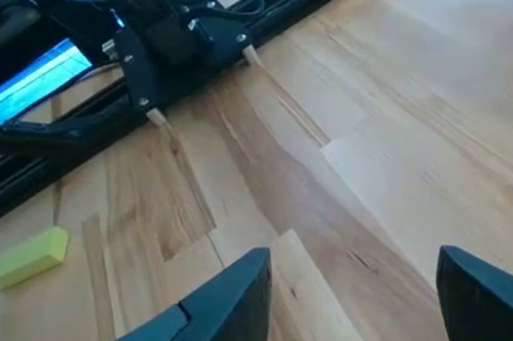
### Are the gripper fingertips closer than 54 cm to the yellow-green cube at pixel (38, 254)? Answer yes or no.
Yes

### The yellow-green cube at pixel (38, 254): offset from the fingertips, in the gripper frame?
22.5 cm to the left, 10.8 cm down, 20.0 cm forward

